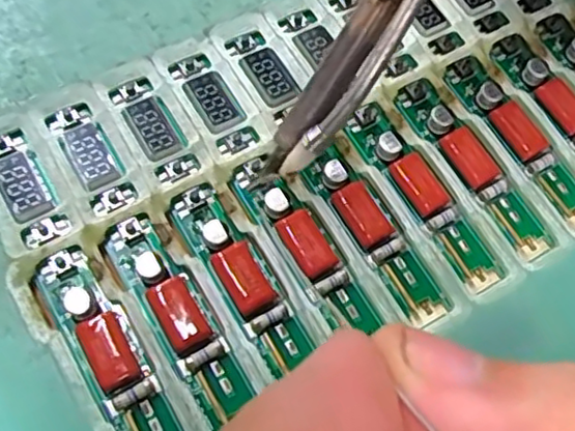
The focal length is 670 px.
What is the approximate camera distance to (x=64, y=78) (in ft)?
0.569

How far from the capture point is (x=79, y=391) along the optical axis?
144 millimetres

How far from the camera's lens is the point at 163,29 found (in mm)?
181

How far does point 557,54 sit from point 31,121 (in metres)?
0.147

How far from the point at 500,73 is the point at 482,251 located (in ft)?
0.175

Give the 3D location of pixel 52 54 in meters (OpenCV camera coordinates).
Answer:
(-0.060, -0.042, 0.176)

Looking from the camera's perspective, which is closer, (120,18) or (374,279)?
(374,279)

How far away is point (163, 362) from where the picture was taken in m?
0.148

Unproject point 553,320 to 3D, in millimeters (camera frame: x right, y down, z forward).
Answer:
(62, 25, 153)

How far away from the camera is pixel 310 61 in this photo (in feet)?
0.591

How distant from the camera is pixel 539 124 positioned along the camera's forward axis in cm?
17.7

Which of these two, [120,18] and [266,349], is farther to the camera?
[120,18]

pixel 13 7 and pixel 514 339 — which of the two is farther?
pixel 13 7

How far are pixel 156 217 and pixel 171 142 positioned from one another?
0.066 feet

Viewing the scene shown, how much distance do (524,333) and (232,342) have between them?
0.067 meters

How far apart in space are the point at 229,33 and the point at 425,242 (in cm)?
7.8

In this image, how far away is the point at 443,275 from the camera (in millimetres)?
159

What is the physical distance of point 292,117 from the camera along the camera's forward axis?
160mm

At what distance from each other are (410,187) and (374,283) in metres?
0.029

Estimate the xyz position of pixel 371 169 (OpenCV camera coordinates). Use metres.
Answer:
(0.021, -0.012, 0.169)

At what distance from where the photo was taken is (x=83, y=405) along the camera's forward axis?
5.61 inches
